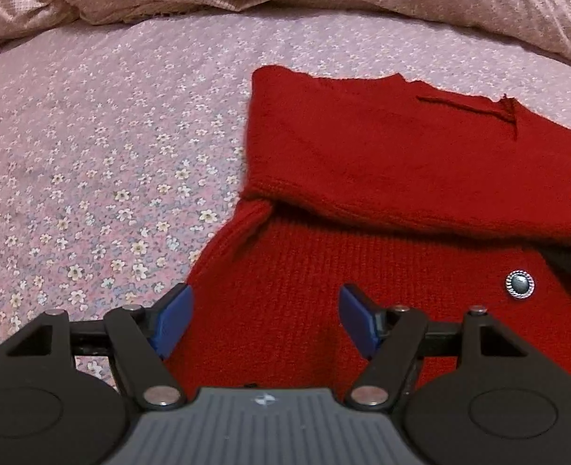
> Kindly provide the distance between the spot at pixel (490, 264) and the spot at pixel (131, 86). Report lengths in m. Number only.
0.383
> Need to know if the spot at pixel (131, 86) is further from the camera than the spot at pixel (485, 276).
yes
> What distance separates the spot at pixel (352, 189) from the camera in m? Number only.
0.226
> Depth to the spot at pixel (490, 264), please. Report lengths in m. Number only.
0.207
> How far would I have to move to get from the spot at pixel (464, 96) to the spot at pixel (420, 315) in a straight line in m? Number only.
0.338
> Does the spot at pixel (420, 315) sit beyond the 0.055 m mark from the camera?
yes
